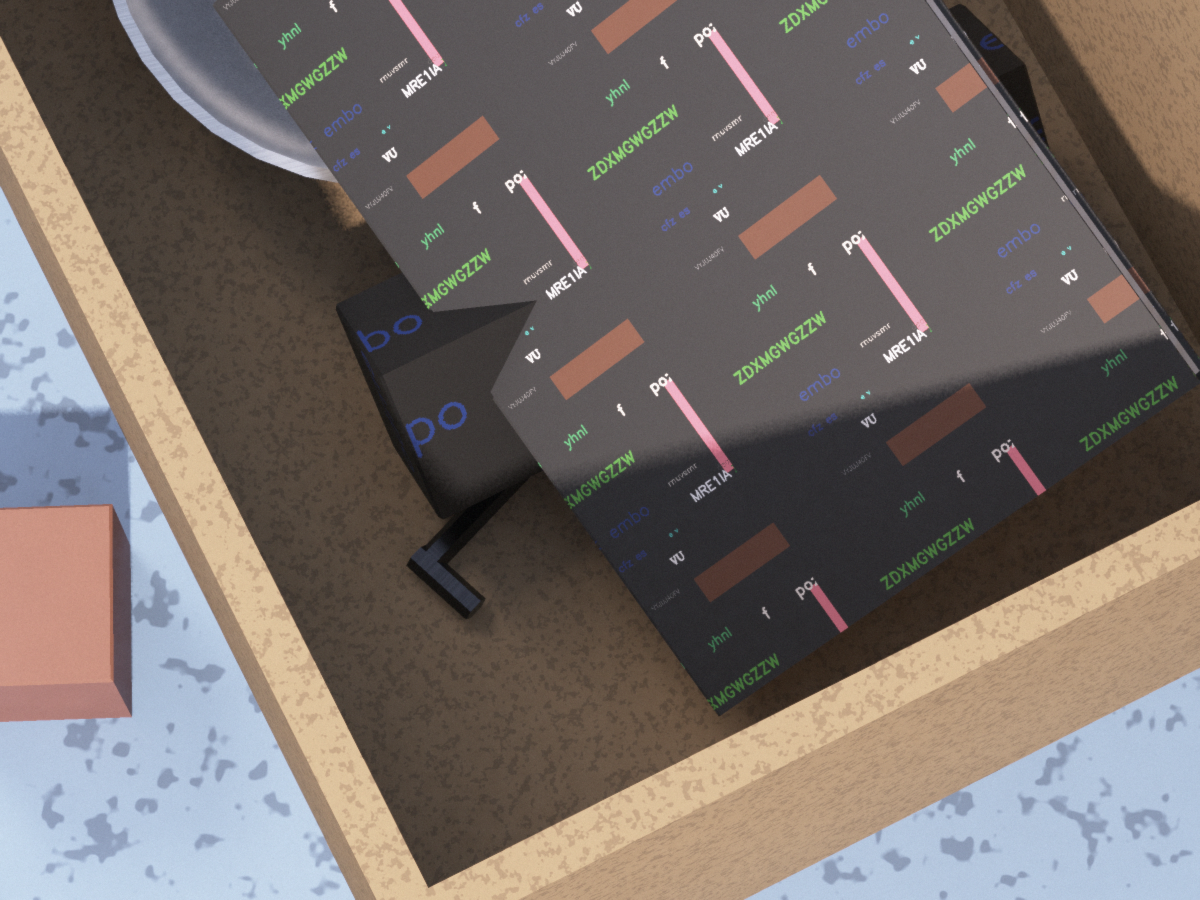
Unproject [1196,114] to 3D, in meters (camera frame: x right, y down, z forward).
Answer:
(0.137, -0.077, 0.956)

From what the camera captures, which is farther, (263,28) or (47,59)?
(47,59)

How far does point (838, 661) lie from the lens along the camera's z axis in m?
1.021

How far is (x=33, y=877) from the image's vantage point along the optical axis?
1.009m

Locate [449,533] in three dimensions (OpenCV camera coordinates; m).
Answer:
(-0.037, 0.020, 1.023)

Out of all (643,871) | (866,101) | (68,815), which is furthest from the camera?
(68,815)

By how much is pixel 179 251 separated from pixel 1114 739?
0.862 ft

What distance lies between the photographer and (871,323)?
37.73 inches

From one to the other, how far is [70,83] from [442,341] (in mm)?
141

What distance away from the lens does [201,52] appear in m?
1.040

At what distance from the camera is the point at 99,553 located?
0.986m

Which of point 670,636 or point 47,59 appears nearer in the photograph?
point 670,636

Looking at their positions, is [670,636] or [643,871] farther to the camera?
[670,636]

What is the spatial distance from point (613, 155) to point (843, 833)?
0.169m

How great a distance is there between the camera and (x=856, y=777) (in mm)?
910

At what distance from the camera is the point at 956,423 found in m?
0.956

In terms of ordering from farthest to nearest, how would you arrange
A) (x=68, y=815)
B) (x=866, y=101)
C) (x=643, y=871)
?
(x=68, y=815) → (x=866, y=101) → (x=643, y=871)

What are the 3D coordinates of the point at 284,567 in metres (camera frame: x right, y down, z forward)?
(-0.078, 0.029, 1.027)

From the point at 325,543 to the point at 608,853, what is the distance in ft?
0.685

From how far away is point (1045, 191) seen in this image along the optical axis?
0.939 meters

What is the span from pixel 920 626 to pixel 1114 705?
0.168ft

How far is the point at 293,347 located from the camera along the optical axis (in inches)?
40.99

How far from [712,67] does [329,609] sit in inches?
6.70
